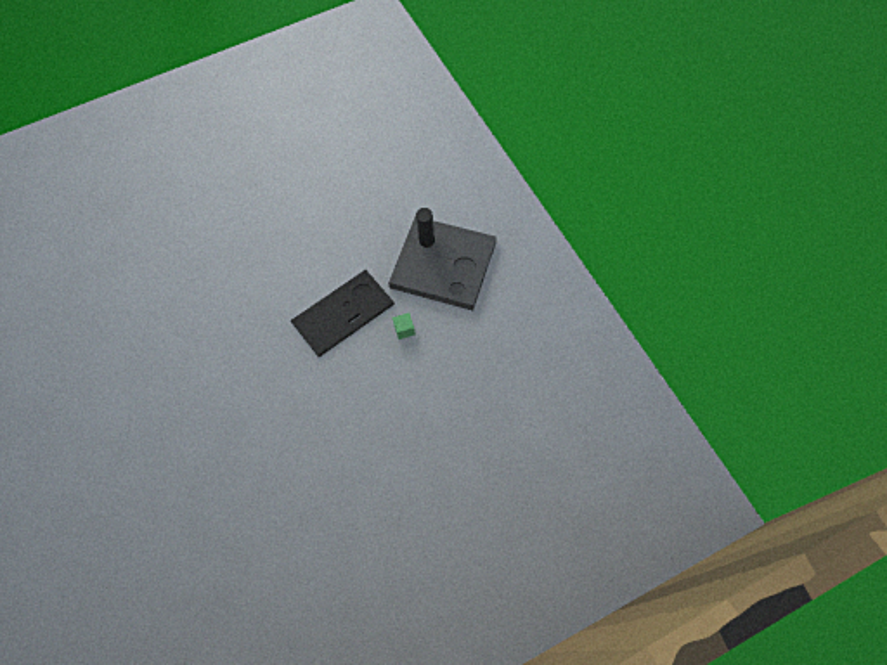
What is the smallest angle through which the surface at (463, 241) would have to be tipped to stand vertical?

90 degrees.

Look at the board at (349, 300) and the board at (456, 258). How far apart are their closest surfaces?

1.0 centimetres.

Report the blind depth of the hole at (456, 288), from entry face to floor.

0.5 centimetres.

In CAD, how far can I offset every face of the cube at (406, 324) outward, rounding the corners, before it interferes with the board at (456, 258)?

4.1 centimetres.

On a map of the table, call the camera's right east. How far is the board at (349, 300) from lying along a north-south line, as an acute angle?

56 degrees.

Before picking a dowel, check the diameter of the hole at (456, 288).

2.4 centimetres.

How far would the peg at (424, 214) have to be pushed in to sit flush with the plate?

7.0 centimetres.

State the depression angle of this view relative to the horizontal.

65 degrees.

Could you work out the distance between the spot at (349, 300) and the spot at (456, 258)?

17.3 centimetres.

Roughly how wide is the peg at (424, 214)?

2.4 centimetres.

